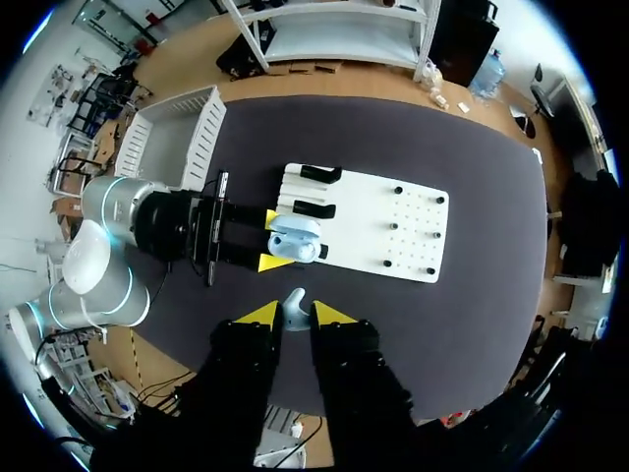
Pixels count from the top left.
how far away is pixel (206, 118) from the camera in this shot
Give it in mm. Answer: 352 millimetres.
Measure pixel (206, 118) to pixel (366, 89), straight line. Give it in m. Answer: 1.196 metres.
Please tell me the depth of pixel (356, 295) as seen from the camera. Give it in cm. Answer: 32.5 centimetres.
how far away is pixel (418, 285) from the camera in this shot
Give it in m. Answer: 0.304 metres.
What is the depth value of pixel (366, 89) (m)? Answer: 1.104 metres.
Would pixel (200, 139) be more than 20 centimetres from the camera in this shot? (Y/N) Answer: Y.
